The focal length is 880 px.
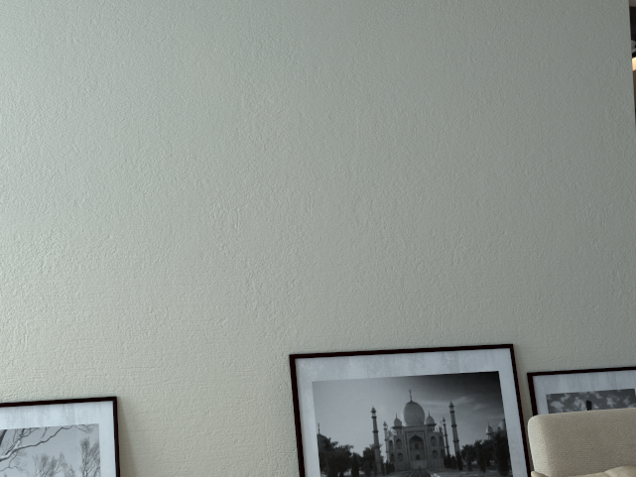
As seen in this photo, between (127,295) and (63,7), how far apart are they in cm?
134

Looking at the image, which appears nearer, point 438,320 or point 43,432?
point 43,432

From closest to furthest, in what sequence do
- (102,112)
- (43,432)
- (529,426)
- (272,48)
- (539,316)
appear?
(529,426)
(43,432)
(102,112)
(272,48)
(539,316)

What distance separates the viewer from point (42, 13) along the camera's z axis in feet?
13.1

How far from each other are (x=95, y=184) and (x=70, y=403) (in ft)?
3.24

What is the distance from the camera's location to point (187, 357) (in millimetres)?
4016

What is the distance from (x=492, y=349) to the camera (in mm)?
4465

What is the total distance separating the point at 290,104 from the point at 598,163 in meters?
1.72

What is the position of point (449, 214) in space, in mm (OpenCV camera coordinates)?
(666, -118, 4492)

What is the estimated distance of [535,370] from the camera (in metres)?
4.55

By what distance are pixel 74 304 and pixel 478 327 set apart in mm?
1995

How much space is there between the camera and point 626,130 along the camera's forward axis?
486 centimetres

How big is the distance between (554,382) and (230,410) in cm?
170

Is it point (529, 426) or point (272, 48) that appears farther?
point (272, 48)

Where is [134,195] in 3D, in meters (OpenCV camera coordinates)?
(-0.84, -0.19, 4.02)

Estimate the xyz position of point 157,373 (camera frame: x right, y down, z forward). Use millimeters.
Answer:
(-734, 616, 3968)

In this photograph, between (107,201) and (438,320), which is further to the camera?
(438,320)

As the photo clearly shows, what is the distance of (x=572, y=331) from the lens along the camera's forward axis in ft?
15.2

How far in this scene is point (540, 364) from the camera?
179 inches

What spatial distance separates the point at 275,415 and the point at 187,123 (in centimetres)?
143

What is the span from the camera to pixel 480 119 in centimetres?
460

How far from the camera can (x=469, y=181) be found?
4.54 metres

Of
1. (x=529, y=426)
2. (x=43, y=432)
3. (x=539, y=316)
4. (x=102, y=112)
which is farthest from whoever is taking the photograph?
(x=539, y=316)
